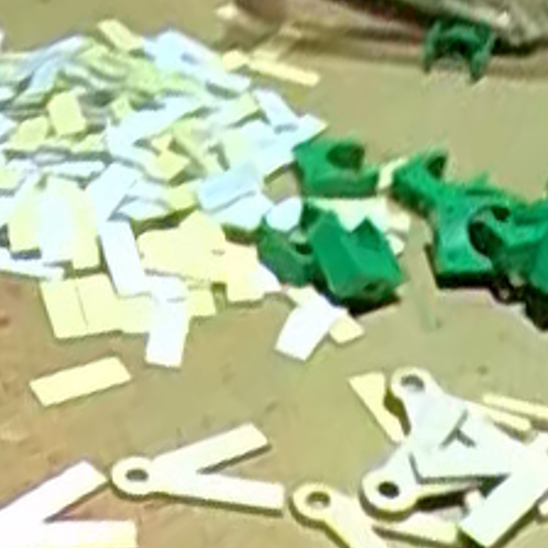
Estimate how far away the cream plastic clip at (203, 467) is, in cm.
39.1
